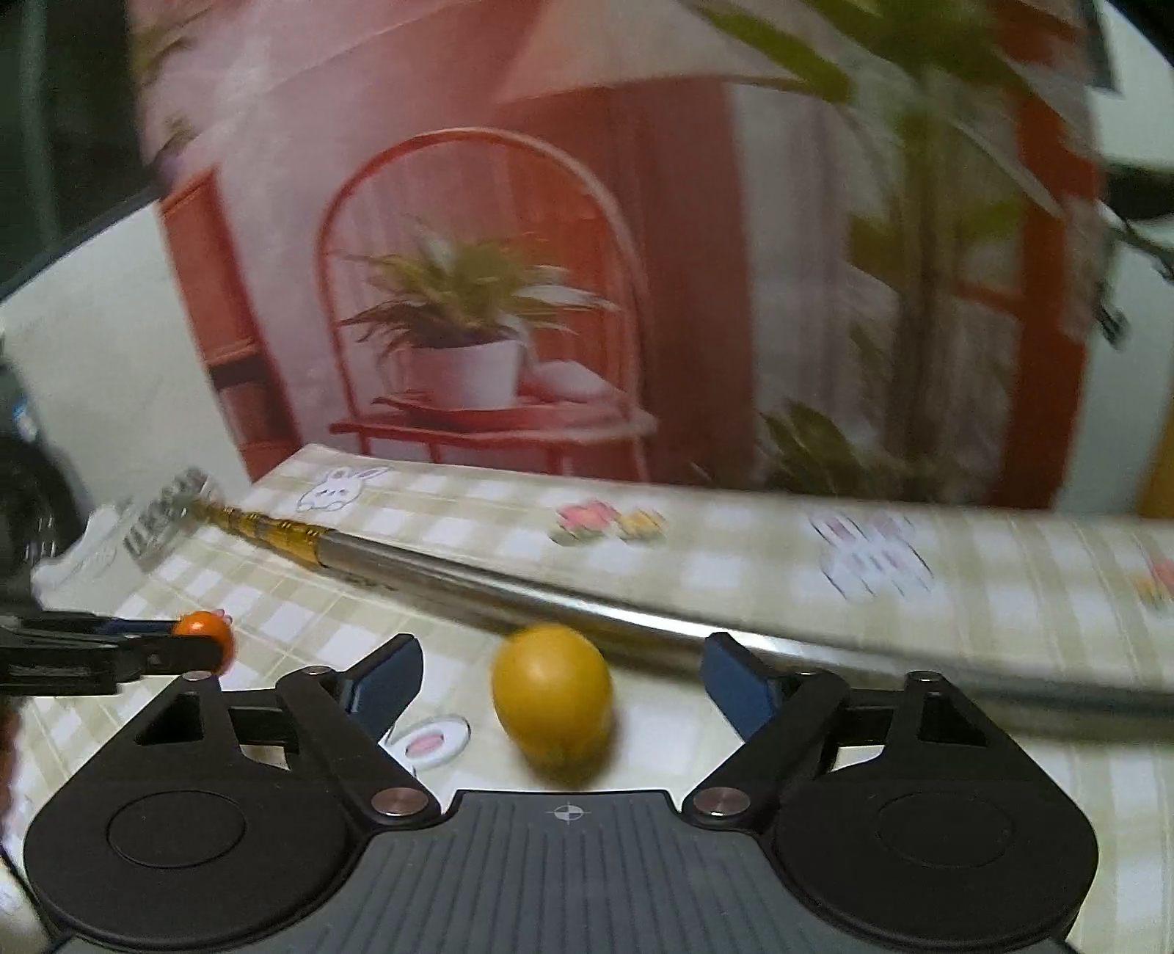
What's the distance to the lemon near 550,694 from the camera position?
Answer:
22.9 cm
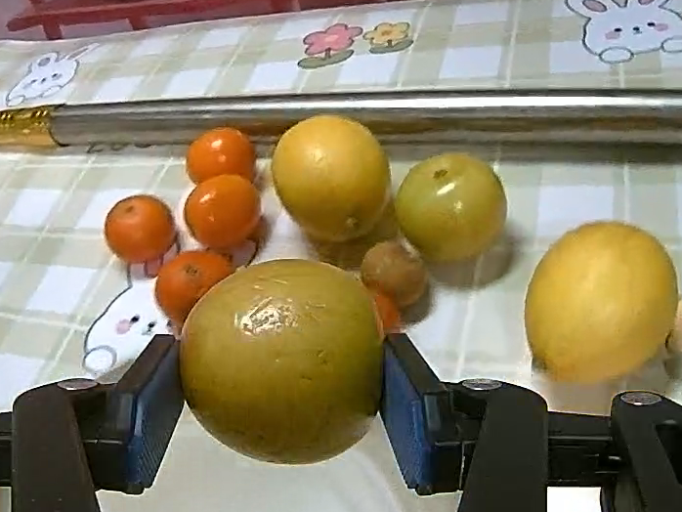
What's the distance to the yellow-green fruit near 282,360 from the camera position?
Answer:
12.2 cm
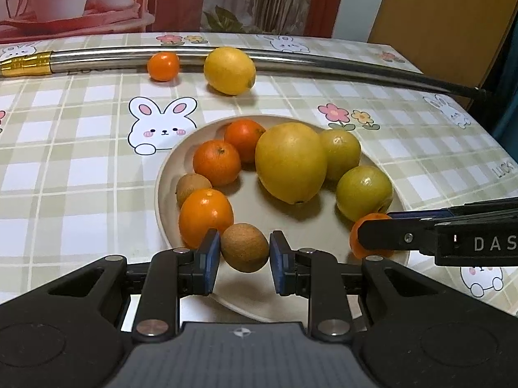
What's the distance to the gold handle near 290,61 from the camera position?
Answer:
38.1 cm
